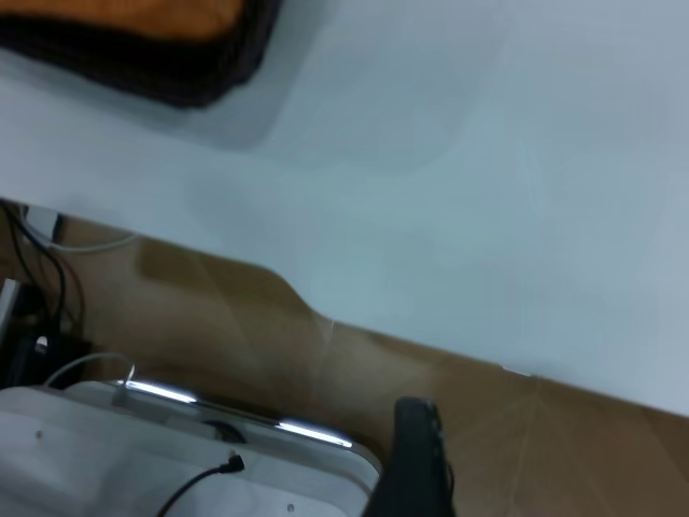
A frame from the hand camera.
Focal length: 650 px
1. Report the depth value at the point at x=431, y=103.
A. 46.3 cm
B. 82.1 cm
A. 46.3 cm
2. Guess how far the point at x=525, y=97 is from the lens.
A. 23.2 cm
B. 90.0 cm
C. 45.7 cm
C. 45.7 cm
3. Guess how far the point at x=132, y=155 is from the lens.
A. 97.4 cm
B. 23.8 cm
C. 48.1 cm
C. 48.1 cm
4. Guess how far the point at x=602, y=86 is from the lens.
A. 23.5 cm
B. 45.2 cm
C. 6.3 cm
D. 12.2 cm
B. 45.2 cm
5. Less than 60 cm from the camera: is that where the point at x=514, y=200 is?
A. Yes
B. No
A. Yes
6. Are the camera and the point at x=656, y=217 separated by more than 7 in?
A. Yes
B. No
A. Yes
